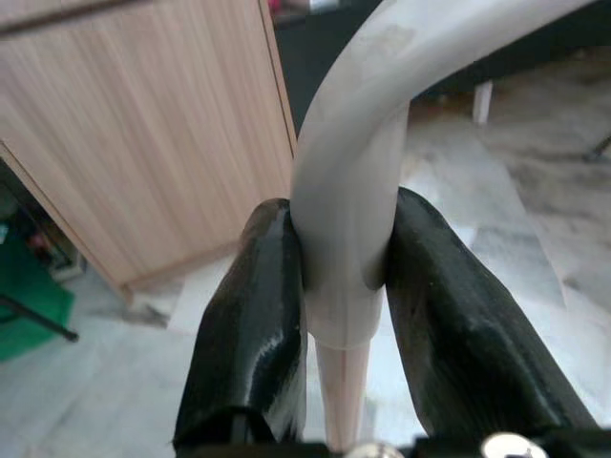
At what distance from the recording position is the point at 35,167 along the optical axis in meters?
0.782

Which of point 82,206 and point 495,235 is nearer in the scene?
point 82,206

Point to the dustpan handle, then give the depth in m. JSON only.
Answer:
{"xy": [348, 219], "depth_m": 0.072}

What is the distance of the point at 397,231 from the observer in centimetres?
7.9

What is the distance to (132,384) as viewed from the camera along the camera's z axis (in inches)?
34.65

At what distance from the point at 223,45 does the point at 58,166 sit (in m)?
0.420

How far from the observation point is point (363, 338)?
10.8cm

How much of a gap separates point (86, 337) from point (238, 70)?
0.777 meters

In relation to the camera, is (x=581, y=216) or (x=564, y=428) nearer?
(x=564, y=428)

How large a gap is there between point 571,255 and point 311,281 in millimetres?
1159

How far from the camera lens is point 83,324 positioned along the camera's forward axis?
103.8 centimetres

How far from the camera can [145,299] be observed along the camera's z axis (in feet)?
3.519

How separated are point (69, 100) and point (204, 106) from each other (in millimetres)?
249

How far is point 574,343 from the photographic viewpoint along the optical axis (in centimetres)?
84.2

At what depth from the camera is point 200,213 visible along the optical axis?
0.974 meters

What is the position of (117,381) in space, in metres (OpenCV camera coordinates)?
(-0.434, 0.368, 0.892)

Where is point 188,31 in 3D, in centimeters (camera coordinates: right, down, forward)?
(-21.9, -35.5, 72.3)

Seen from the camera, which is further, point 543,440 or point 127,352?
point 127,352
